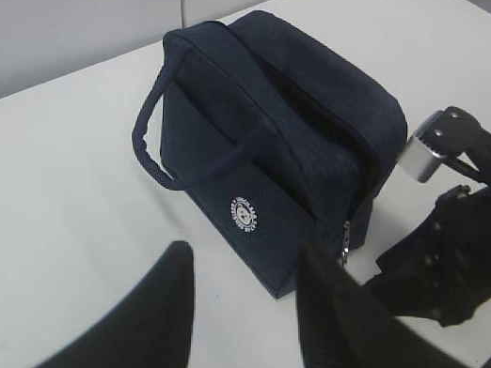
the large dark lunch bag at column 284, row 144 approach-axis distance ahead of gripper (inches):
8.4
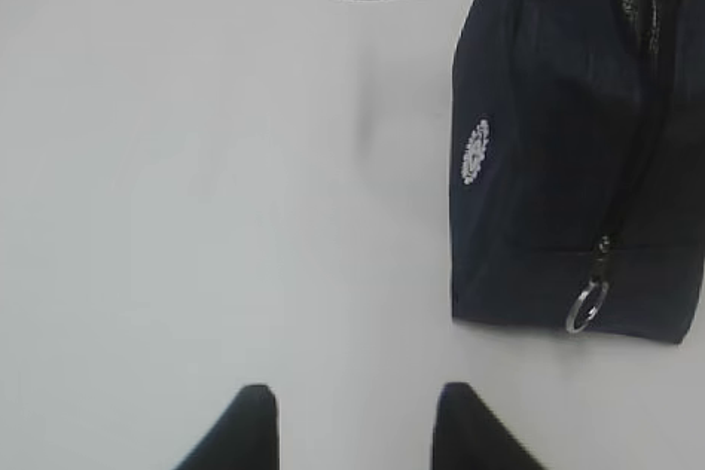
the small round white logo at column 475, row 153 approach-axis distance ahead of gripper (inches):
11.5
